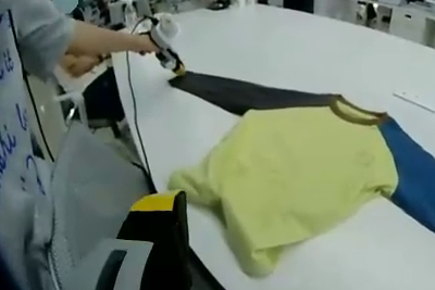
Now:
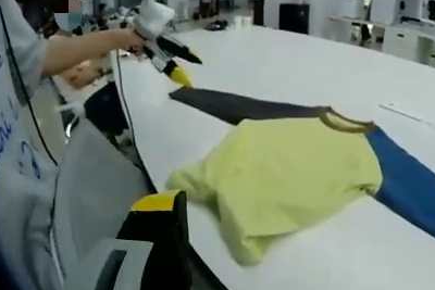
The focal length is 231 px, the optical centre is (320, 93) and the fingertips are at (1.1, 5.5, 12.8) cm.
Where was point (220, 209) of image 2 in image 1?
[225, 216]
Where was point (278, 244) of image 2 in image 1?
[289, 253]
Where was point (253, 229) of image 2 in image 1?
[263, 240]
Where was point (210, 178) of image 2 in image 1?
[214, 182]
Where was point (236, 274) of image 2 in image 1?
[243, 283]
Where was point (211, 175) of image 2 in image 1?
[215, 177]
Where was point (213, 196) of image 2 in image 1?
[218, 201]
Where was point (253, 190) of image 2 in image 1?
[260, 192]
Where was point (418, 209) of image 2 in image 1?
[433, 211]
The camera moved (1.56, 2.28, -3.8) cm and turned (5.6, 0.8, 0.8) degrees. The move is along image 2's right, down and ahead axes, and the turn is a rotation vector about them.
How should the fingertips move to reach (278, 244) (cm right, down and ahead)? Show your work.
Match in image 1: (289, 253)
Lens distortion: too large to triangulate
Estimated depth ≈ 25.5 cm
Right of the camera ≈ -5.5 cm
Down from the camera ≈ 20.0 cm
Offset = (right, down, depth) - fingertips = (-5.5, 20.0, 25.5) - (1.1, 5.5, 12.8) = (-6.6, 14.5, 12.7) cm
Between the fingers? no
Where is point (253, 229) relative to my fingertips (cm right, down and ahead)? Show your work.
Match in image 1: (263, 240)
Lens distortion: too large to triangulate
Estimated depth ≈ 24.3 cm
Right of the camera ≈ -8.3 cm
Down from the camera ≈ 17.0 cm
Offset = (right, down, depth) - fingertips = (-8.3, 17.0, 24.3) - (1.1, 5.5, 12.8) = (-9.4, 11.5, 11.5) cm
Between the fingers? no
